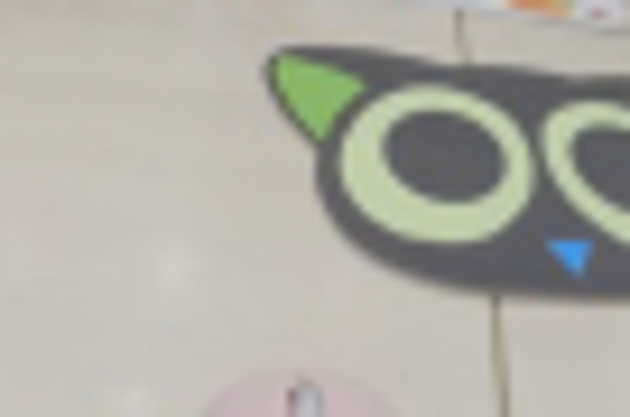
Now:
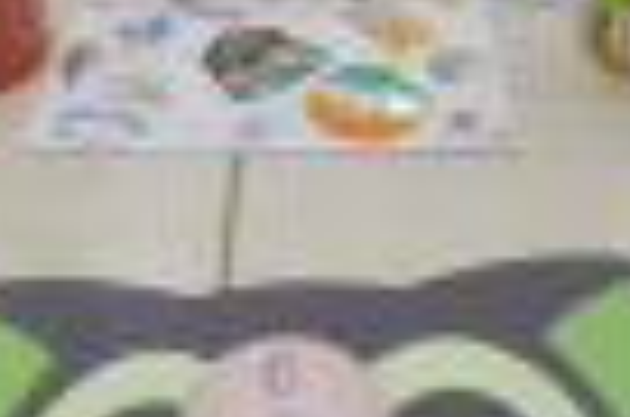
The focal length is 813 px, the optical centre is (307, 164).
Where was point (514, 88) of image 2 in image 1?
[627, 2]
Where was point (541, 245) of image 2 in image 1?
out of view
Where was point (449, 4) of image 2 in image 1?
out of view
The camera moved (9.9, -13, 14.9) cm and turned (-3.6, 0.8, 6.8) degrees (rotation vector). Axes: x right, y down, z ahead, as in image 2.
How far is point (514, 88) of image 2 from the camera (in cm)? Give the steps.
In image 1: (627, 2)
Lens distortion: too large to triangulate
Estimated depth ≈ 35.6 cm
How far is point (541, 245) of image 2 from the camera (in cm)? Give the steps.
In image 1: out of view, so can't triangulate
Estimated depth ≈ 28.4 cm
